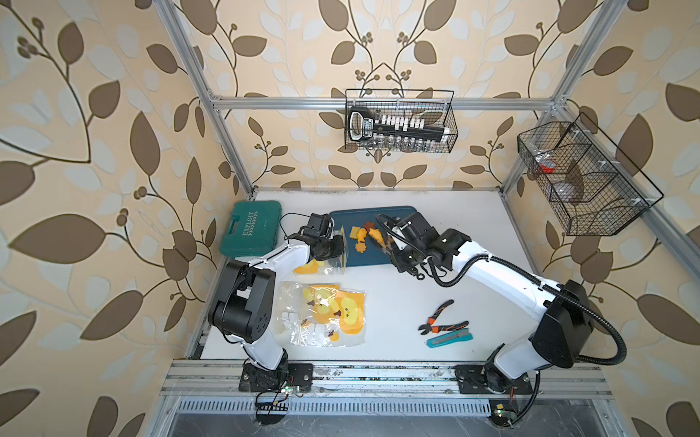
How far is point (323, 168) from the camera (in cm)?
118.4
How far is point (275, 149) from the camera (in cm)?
110.7
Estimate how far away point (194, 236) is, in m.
0.88
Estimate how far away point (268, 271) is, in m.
0.51
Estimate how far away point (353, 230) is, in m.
1.08
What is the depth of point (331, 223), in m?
0.79
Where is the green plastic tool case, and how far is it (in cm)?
(253, 226), 103.6 cm
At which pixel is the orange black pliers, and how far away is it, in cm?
(430, 327), 83.9 cm
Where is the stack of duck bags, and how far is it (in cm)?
(319, 315), 85.4 cm
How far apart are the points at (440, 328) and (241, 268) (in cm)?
62.9
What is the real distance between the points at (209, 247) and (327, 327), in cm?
52.2
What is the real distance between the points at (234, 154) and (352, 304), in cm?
76.2
